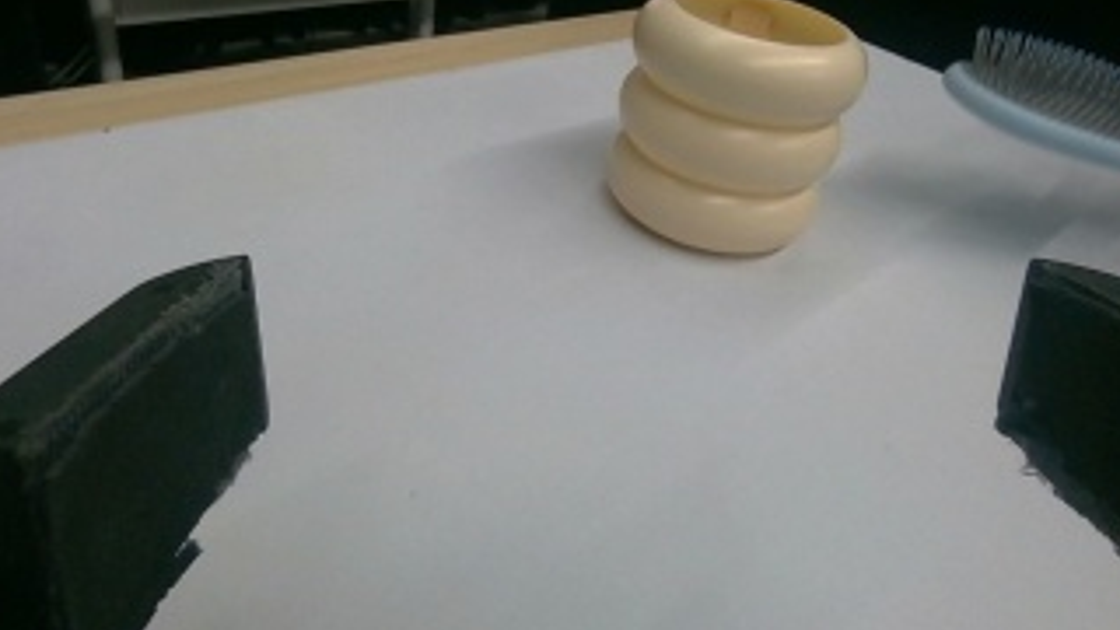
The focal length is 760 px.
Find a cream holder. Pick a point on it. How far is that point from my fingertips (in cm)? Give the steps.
Where the fingertips would meet: pixel (628, 285), depth ≈ 11.4 cm
Cream holder: pixel (740, 85), depth ≈ 30.1 cm
Forward = object depth - fingertip depth = 30.1 - 11.4 = 18.7 cm
Right of the fingertips ≈ 6.0 cm
Down from the fingertips ≈ -6.7 cm
Distance = √(forward² + right² + down²) = √(18.7² + 6.0² + (-6.7)²) = 20.8 cm
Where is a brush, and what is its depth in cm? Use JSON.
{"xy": [1044, 89], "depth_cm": 36.8}
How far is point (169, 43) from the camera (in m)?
1.849
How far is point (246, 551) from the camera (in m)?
0.200
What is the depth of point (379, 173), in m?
0.365
